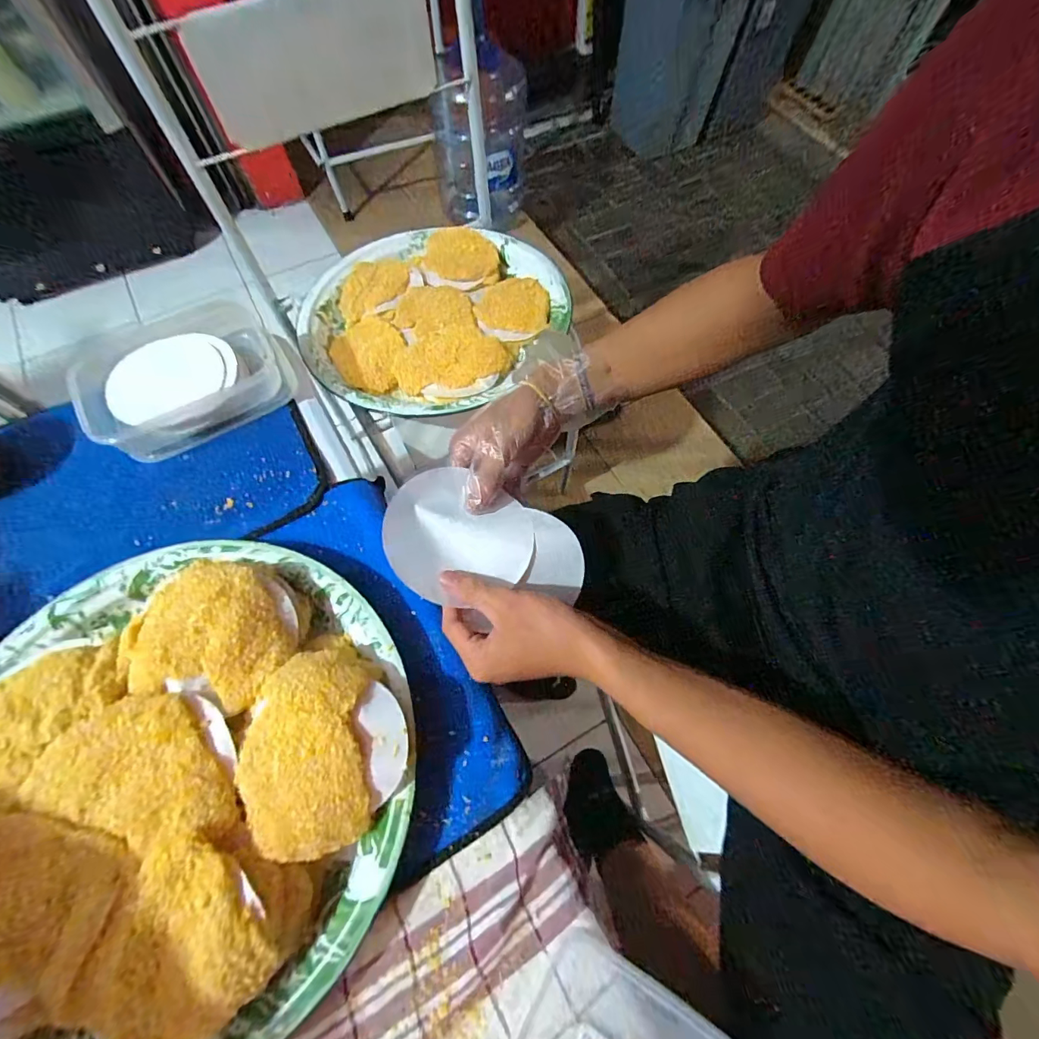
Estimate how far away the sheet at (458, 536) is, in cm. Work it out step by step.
Edges: (381, 537), (535, 537)
Actual size ≈ 12.8 cm
Size in the image = 535 − 381 = 154 px
Focal length ≈ 450 px
Distance = focal length × actual size ÷ size in the image = 450 × 12.8 ÷ 154 = 37.4 cm
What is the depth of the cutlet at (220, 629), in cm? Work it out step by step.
Edges: (122, 638), (300, 638)
Actual size ≈ 14.5 cm
Size in the image = 300 − 122 = 178 px
Distance = focal length × actual size ÷ size in the image = 450 × 14.5 ÷ 178 = 36.7 cm
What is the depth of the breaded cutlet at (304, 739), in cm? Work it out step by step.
Edges: (307, 650), (302, 863)
Actual size ≈ 16.0 cm
Size in the image = √((307 − 302)² + (863 − 650)²) = 213 px
Distance = focal length × actual size ÷ size in the image = 450 × 16.0 ÷ 213 = 33.8 cm
